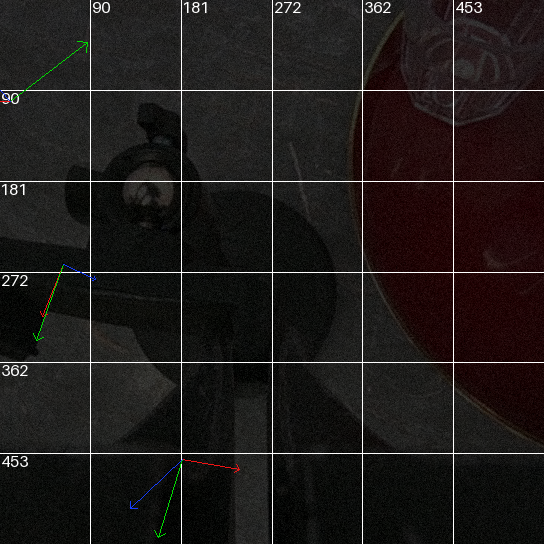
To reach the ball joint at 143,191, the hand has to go left.
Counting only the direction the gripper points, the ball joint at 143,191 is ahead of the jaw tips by 1 inch.
